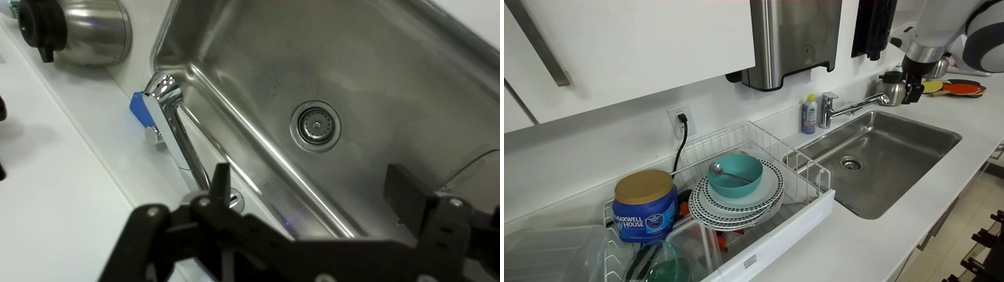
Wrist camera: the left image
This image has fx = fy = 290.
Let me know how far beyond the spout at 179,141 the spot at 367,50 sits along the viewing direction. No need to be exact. 0.08 m
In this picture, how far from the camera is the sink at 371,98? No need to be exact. 0.56 m
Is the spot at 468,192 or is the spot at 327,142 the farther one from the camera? the spot at 327,142
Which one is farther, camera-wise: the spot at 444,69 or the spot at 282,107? the spot at 282,107
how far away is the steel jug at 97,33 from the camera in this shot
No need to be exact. 0.60 m
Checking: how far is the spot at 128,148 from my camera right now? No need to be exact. 0.63 m
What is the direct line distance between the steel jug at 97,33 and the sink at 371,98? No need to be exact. 0.58 m
